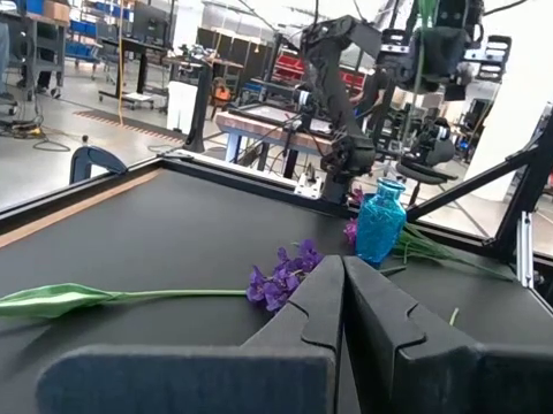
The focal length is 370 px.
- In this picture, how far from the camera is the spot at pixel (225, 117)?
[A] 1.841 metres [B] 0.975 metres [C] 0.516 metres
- A
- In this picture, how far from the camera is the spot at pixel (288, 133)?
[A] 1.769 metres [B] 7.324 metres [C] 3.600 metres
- A
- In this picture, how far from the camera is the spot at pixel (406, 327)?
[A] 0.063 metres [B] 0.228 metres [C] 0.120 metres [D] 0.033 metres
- A
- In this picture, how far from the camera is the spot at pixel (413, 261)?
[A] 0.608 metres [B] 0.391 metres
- A
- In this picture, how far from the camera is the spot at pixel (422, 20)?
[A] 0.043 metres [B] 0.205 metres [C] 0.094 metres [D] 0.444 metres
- D
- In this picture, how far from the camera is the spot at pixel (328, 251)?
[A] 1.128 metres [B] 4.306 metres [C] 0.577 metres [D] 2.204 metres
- C
